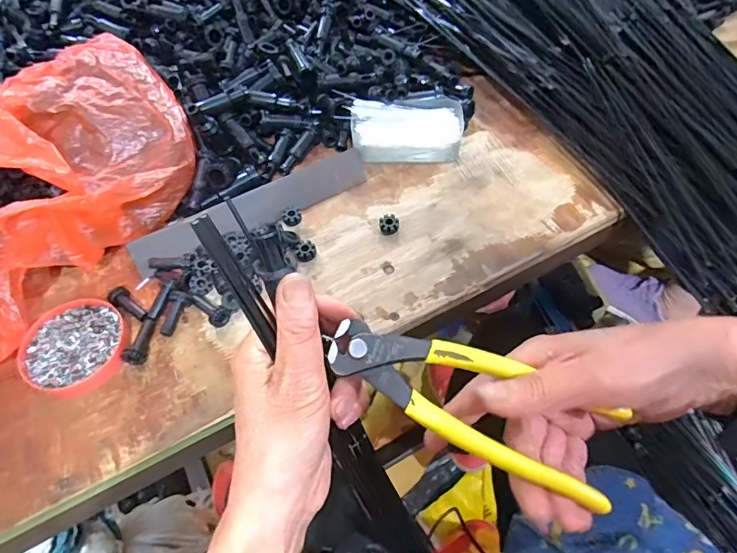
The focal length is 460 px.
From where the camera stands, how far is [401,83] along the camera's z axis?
1.699 feet

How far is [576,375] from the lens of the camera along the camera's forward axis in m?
0.231

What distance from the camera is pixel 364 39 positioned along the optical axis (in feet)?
1.931

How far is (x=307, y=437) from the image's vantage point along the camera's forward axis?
227 millimetres

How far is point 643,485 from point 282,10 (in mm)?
670

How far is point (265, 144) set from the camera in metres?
0.516

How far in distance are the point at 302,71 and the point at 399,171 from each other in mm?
160

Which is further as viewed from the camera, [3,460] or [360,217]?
[360,217]

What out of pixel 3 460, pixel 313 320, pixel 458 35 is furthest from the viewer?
pixel 458 35

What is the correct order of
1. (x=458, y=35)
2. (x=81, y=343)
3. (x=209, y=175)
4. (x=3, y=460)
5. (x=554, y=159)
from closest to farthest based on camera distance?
1. (x=3, y=460)
2. (x=81, y=343)
3. (x=209, y=175)
4. (x=554, y=159)
5. (x=458, y=35)

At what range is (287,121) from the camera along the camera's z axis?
0.510m

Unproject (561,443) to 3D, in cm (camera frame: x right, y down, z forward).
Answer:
(11.2, 9.7, 26.6)

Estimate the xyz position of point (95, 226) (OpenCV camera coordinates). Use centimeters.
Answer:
(-23.7, -4.4, 39.9)

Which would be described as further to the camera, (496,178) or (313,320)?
(496,178)

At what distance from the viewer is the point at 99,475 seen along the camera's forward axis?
0.335 meters

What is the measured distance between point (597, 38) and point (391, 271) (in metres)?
0.361

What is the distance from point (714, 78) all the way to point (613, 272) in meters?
0.644

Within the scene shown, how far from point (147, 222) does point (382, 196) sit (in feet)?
0.756

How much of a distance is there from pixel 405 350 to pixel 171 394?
0.220 metres

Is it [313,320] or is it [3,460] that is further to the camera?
[3,460]

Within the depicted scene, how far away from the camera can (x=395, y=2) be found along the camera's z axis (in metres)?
0.620

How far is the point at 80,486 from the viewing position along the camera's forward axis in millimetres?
330

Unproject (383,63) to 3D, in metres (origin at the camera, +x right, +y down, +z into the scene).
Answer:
(0.019, -0.267, 0.574)
